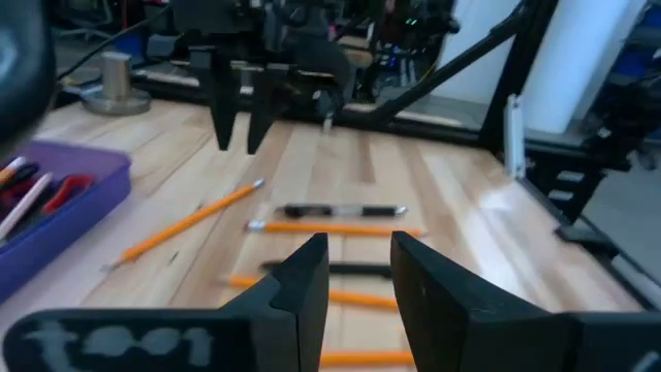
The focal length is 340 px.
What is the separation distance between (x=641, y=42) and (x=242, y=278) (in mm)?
4678

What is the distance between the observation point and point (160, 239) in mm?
281

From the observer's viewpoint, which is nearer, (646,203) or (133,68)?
(133,68)

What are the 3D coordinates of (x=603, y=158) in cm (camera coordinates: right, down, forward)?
(51.3, -5.8, 62.6)

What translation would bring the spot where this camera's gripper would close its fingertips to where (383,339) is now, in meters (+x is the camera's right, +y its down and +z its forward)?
(0.025, 0.085, 0.122)

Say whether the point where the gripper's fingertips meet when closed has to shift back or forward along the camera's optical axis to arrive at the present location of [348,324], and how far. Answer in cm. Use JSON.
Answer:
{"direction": "forward", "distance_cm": 12.8}

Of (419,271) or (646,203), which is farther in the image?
(646,203)

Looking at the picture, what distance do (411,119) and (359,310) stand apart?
0.499 metres

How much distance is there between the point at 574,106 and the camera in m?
3.480

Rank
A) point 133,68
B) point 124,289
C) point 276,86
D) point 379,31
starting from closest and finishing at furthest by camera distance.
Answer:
point 124,289 → point 276,86 → point 133,68 → point 379,31

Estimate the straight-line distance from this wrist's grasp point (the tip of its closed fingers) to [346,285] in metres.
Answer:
0.172

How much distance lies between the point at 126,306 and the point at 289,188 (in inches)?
8.30

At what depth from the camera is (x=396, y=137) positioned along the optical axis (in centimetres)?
61.6

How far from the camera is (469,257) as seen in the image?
1.078 feet

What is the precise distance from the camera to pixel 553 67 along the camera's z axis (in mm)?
3358

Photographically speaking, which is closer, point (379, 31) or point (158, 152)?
point (158, 152)

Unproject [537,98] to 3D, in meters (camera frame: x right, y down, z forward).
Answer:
(2.154, -0.953, 3.488)

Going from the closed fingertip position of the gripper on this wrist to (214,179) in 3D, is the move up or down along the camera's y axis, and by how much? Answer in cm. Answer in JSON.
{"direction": "up", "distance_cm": 3.1}

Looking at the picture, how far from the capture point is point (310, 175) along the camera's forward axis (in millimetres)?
435

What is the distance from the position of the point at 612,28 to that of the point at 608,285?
406.6 cm

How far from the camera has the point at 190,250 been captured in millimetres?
280

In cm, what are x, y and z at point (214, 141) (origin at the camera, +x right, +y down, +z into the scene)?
(-17.3, -7.0, 48.7)

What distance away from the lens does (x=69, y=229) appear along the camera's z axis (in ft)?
0.835

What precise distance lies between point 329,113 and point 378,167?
18.0cm

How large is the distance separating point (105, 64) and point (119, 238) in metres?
0.361

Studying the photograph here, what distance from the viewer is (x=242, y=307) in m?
0.060

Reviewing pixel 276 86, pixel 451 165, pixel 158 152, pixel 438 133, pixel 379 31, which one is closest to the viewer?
pixel 276 86
